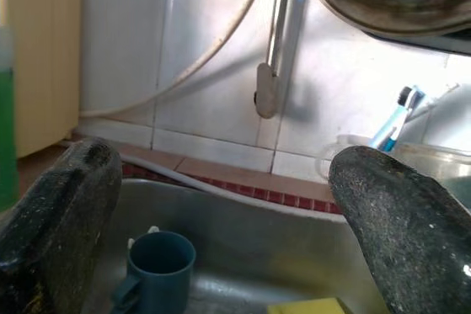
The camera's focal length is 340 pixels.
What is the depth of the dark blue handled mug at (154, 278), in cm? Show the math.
Actual size ~ 7.6 cm
Edge pixels: (126, 273), (190, 285)
Size in pixels = sqrt((190 - 126)**2 + (285 - 273)**2) = 65 px
Distance = focal length * actual size / size in pixels = 340 * 7.6 / 65 = 39.8 cm
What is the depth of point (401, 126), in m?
0.392
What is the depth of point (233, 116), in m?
0.511
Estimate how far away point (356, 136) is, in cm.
47.2
